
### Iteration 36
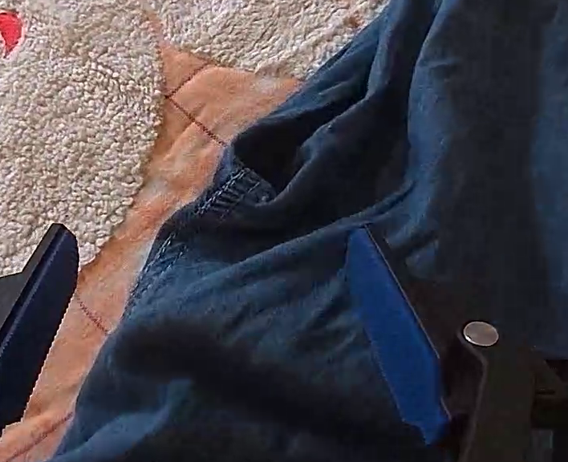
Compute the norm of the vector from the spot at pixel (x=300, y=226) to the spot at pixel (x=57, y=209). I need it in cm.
Approximately 10.2 cm
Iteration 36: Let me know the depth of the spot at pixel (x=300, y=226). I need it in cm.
Approximately 14.4 cm
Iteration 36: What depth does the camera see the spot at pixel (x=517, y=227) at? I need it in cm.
Approximately 14.5 cm

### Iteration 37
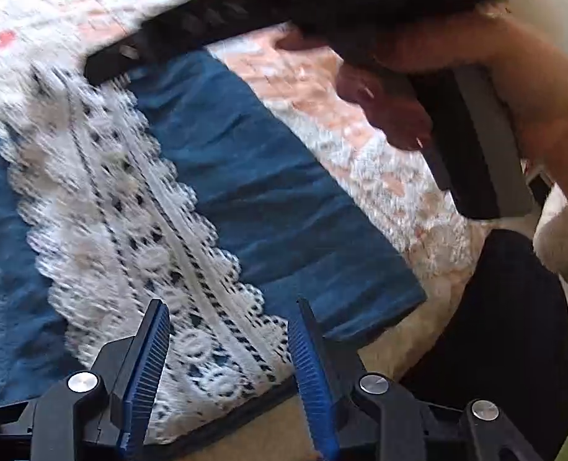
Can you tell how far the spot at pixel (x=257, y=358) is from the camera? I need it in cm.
Approximately 15.5 cm
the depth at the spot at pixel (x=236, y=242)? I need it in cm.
Approximately 17.8 cm

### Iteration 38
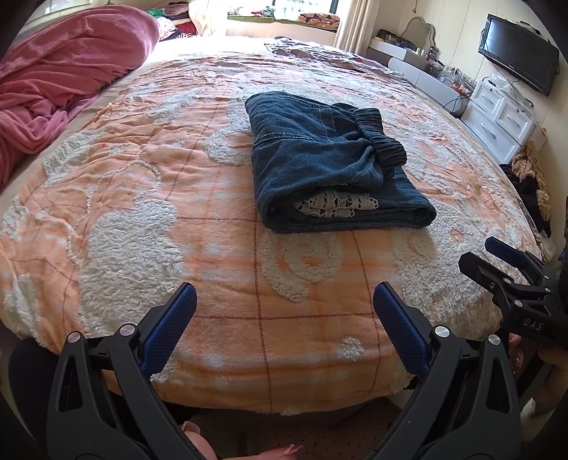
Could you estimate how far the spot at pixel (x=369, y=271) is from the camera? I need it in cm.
Approximately 15.7 cm
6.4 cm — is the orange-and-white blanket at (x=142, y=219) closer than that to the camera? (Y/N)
N
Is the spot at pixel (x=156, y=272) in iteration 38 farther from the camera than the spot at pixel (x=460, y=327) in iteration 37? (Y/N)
N
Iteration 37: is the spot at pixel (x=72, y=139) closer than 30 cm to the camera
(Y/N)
Y
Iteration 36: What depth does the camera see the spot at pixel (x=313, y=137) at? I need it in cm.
Approximately 14.8 cm
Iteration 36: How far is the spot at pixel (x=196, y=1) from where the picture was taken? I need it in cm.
Approximately 21.5 cm
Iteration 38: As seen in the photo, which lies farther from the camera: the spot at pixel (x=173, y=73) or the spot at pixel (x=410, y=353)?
The spot at pixel (x=173, y=73)
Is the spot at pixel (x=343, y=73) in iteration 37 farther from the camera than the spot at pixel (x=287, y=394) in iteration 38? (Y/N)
Y
